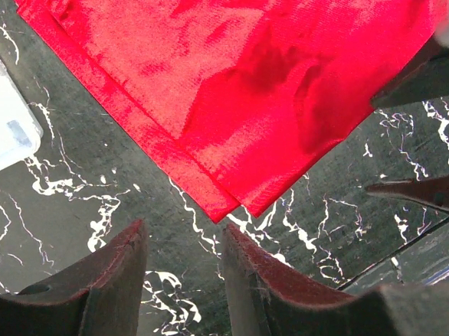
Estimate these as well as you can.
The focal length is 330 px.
How far must I translate sideways so my jaws align with the cloth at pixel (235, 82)? 4 cm to the right
remaining fingertip advance to the cloth? approx. 15 cm
